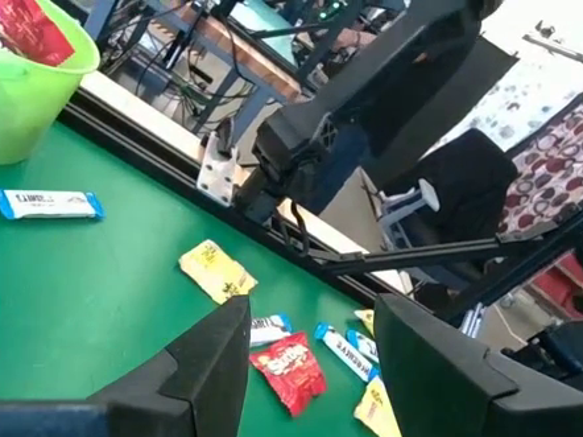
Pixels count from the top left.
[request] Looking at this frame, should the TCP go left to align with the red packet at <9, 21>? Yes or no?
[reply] yes
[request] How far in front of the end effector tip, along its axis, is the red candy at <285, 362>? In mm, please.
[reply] Approx. 262 millimetres.
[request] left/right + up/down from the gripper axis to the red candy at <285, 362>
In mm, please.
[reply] Go 4 millimetres to the left and 203 millimetres down.
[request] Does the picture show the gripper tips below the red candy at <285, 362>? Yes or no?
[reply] No.
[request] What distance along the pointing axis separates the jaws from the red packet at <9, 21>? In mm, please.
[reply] Around 285 millimetres to go.
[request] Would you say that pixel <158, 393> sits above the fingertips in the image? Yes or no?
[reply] No.
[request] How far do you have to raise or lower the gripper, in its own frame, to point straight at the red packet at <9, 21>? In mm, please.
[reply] I'd say 105 millimetres up.
